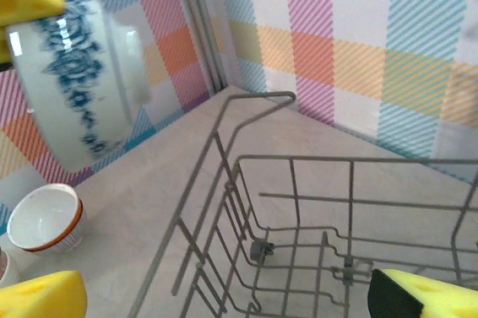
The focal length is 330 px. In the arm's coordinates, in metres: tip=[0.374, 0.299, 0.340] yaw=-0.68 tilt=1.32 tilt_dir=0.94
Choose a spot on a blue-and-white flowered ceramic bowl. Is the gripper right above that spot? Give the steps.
Blue-and-white flowered ceramic bowl: at (78, 61)
Where the gripper would land: below the picture
Offset right in the picture: about -0.064 m
Offset up in the picture: about 0.104 m
Picture right, in the arm's axes = (cos(yaw), sin(yaw)) = (cos(-0.68), sin(-0.68)) = (0.778, -0.629)
Picture up, in the arm's axes = (-sin(yaw), cos(yaw)) = (0.629, 0.778)
Move = offset right * picture right + offset up * picture up = -0.064 * (0.778, -0.629) + 0.104 * (0.629, 0.778) = (0.016, 0.121) m
Goal = tip + move = (0.374, 0.299) + (0.016, 0.121) = (0.390, 0.420) m
Distance to move = sqrt(0.016^2 + 0.121^2) = 0.122 m
Lined up (within 0.02 m)? 0.122 >= 0.02, so no
